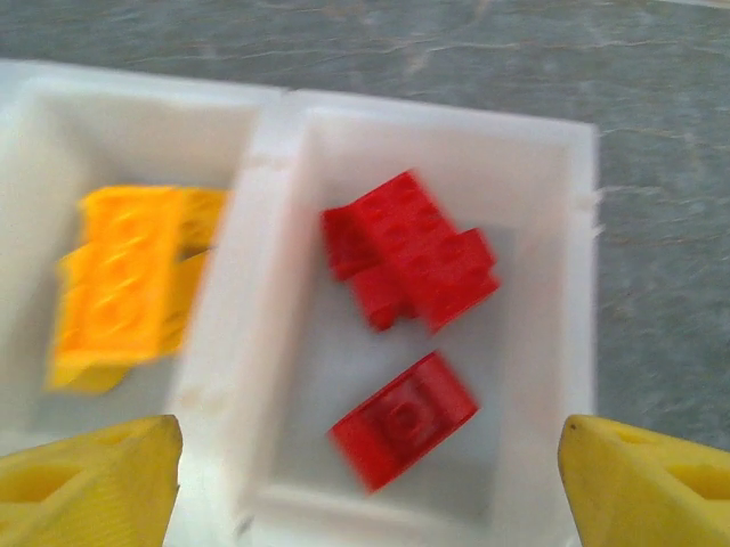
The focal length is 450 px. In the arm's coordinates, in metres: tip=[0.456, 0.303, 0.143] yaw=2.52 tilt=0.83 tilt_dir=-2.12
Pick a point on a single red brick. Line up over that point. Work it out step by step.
Single red brick: at (403, 419)
Going straight down, the gripper lands at: (387, 440)
Gap right in the picture ≈ 0.006 m
Gap up in the picture ≈ 0.008 m
Picture right, in the arm's axes = (cos(yaw), sin(yaw)) = (cos(2.52), sin(2.52)) = (-0.813, 0.582)
Picture up, in the arm's axes = (-sin(yaw), cos(yaw)) = (-0.582, -0.813)
Move = gap right × picture right + gap up × picture up = 0.006 × (-0.813, 0.582) + 0.008 × (-0.582, -0.813) = (-0.010, -0.003) m
Target = tip + move = (0.456, 0.303) + (-0.010, -0.003) = (0.446, 0.300) m
Length of the move = √((-0.010)² + (-0.003)²) = 0.010 m
Lined up before moving (within 0.02 m)? 0.010 < 0.02, so yes
